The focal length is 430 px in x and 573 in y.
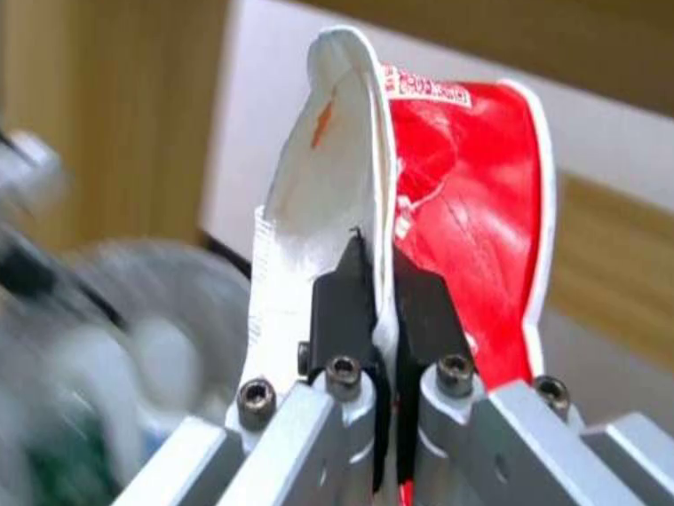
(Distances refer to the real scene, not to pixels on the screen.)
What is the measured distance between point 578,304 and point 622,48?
0.651ft

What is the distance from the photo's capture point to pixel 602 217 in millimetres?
369

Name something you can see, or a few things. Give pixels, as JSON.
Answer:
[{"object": "wrapper", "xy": [438, 214]}]

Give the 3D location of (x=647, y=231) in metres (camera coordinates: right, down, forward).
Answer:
(0.256, -0.013, 0.352)

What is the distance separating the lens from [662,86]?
411 mm

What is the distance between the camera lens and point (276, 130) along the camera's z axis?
3.660ft

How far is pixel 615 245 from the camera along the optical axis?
1.197 feet

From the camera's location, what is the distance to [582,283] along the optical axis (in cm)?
38.1

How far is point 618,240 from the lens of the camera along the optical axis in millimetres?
363

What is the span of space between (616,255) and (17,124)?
2.320 ft

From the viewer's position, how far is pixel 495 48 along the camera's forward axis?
48.0 cm

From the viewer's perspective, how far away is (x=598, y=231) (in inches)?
14.59

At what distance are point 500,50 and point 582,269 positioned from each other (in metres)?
0.208

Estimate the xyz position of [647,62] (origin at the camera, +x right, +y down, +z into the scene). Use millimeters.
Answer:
(298, -137, 412)
